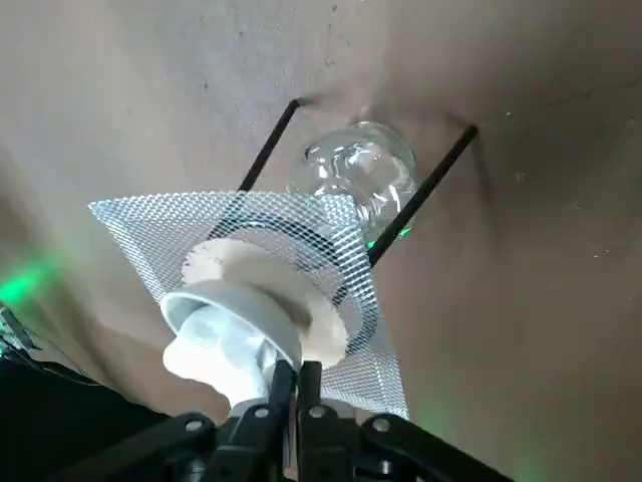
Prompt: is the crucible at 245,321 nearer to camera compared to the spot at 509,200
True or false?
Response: True

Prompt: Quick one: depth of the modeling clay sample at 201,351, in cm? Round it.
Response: 15 centimeters

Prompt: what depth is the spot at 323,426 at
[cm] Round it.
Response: 10 centimeters

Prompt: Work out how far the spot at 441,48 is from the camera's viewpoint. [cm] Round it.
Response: 20 centimeters

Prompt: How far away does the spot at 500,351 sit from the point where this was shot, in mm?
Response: 309 millimeters

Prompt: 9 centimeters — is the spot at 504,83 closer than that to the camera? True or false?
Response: False

